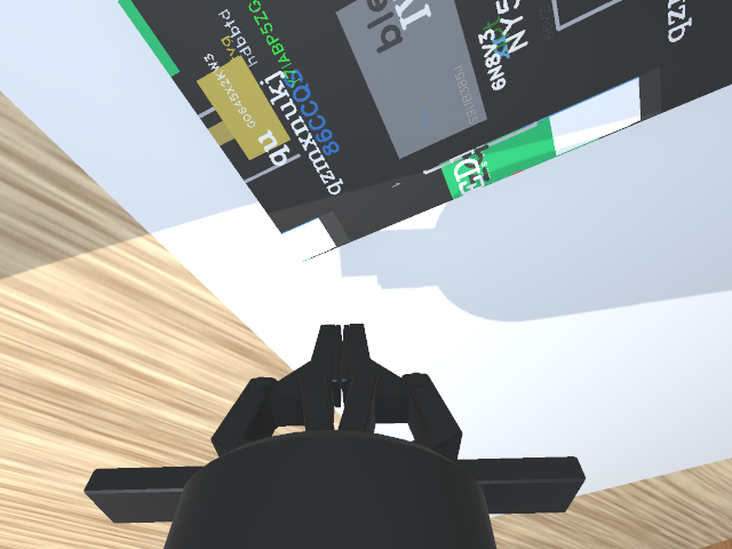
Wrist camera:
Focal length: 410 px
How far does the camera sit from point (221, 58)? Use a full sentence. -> Point (221, 58) is at a depth of 10.6 cm.
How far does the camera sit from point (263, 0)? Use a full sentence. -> Point (263, 0) is at a depth of 9.8 cm.
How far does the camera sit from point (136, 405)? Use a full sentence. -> Point (136, 405) is at a depth of 21.0 cm.
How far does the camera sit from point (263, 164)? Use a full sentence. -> Point (263, 164) is at a depth of 12.3 cm.
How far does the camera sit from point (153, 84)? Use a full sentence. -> Point (153, 84) is at a depth of 11.8 cm.
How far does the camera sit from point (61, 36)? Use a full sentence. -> Point (61, 36) is at a depth of 11.0 cm.
